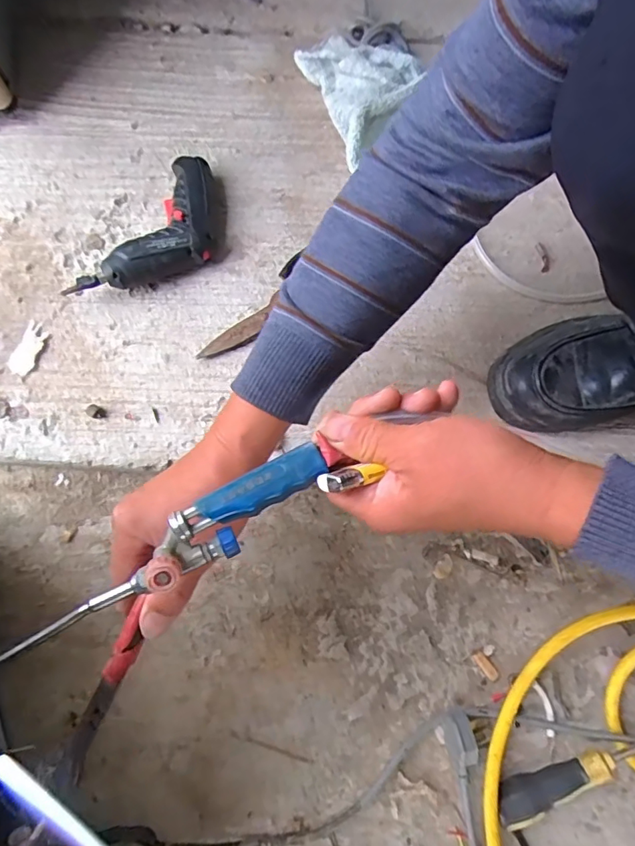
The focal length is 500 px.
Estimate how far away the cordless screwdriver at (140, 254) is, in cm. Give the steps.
Opposite edges: (190, 156), (70, 294)
Actual size parallel to the image plane ≈ 19.5 cm
Apparent size = √((190 − 70)² + (294 − 156)²) = 183 px
Distance = focal length × actual size / apparent size = 500 × 19.5 / 183 = 53.3 cm
